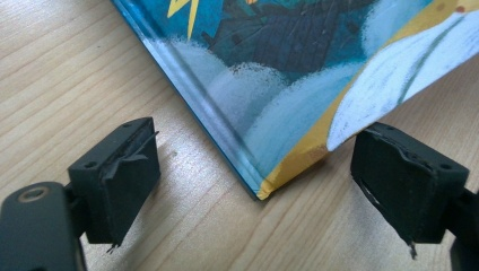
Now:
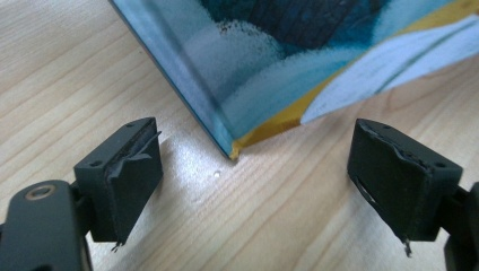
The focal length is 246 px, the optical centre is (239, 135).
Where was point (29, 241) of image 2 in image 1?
on the gripper
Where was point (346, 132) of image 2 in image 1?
hidden
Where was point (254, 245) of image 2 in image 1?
[210, 221]
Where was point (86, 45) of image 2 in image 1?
[42, 42]
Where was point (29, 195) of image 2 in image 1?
on the gripper
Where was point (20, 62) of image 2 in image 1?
out of view
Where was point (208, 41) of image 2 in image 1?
moved
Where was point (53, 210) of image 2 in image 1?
on the gripper
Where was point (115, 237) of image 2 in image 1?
on the gripper
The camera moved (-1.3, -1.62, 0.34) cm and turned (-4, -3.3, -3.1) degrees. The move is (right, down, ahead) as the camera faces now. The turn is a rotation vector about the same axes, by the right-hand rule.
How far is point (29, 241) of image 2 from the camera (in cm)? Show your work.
Match in image 1: it moves with the camera, so can't triangulate
Depth ≈ 4.8 cm
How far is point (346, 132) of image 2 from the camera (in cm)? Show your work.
Match in image 1: hidden, so can't triangulate
Depth ≈ 11.1 cm
